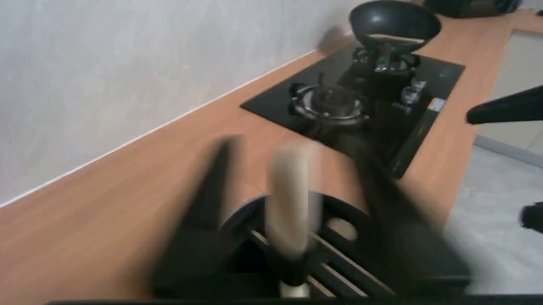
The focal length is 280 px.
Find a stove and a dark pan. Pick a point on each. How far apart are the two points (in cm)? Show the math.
Stove: pixel (382, 106), depth ≈ 72.4 cm
Dark pan: pixel (394, 18), depth ≈ 94.5 cm
Difference across the image ≈ 36.8 cm
Depth difference = 94.5 - 72.4 = 22.1 cm
Total distance = √(difference across the image² + depth difference²) = √(36.8² + 22.1²) = 42.9 cm
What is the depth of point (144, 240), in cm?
40.5
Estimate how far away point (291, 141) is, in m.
0.618
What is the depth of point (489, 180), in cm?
160.5
